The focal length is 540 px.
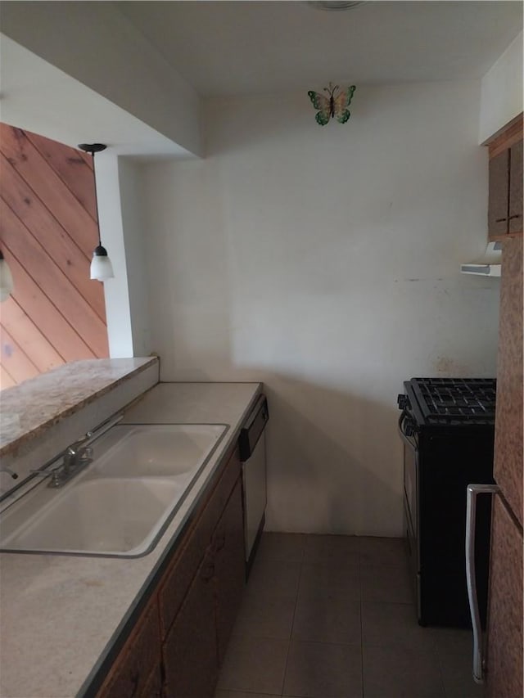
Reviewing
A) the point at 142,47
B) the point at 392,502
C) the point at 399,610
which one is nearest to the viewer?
the point at 142,47

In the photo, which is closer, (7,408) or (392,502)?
(7,408)

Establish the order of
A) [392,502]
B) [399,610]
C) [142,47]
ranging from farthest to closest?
[392,502] → [399,610] → [142,47]

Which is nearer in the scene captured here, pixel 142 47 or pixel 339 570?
pixel 142 47

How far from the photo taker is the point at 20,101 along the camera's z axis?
5.16 ft

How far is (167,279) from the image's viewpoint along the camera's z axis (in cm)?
291

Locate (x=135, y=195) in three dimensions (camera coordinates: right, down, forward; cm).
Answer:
(-66, -80, 280)

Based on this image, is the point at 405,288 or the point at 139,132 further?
the point at 405,288

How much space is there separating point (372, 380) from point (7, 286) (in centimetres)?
180

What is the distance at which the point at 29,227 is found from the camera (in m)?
2.70

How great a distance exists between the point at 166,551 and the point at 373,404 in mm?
1728

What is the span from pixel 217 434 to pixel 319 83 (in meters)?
1.69

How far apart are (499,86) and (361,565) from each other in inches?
91.4

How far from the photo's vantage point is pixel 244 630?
231 centimetres

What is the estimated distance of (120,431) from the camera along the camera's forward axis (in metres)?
2.29

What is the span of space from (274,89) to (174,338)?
1364 mm

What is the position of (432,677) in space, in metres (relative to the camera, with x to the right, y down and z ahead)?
(0.65, 1.25, 2.05)

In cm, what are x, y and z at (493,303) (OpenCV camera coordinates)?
(115, -22, 267)

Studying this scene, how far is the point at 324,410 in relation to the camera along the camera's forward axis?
2.91 metres

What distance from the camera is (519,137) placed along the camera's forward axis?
6.74ft

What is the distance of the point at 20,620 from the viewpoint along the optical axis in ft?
3.75

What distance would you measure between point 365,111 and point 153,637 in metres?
2.39

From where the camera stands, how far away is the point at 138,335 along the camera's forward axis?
2.83 meters
